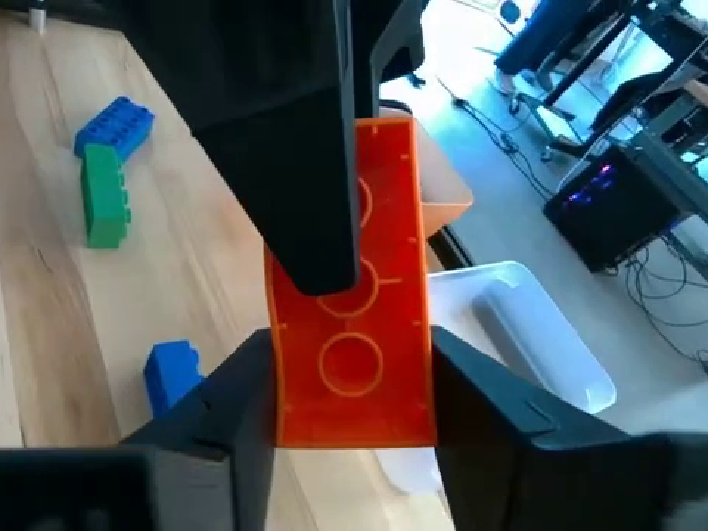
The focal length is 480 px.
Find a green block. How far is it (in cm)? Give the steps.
Pixel: (103, 177)
Edges: (83, 197), (126, 193)
Apparent size = sqrt((126 - 83)^2 + (197 - 193)^2) = 43 px
Actual size: about 2.6 cm
Depth = focal length * actual size / apparent size = 480 * 2.6 / 43 = 29.0 cm
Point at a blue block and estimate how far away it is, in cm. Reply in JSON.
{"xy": [120, 127], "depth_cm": 35.4}
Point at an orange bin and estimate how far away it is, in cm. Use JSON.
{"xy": [351, 334], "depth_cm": 9.4}
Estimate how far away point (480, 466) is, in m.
0.070
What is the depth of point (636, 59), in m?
3.547
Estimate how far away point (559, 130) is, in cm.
339.2
